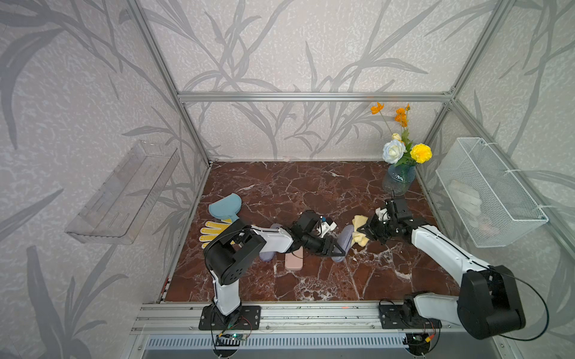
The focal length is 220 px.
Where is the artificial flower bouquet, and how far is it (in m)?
(400, 150), 0.799 m
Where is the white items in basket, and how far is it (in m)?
(469, 200), 0.782 m
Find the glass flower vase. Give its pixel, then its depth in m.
(396, 179), 1.004 m
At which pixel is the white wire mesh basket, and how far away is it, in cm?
(499, 212), 61.7 cm
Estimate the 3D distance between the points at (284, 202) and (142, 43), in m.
0.809
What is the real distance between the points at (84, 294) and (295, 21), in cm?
103.5
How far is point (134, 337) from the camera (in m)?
0.726
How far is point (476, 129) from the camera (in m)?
0.822
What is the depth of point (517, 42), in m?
0.696
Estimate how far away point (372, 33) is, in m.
0.801
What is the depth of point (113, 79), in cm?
66.5
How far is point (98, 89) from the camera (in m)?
0.617
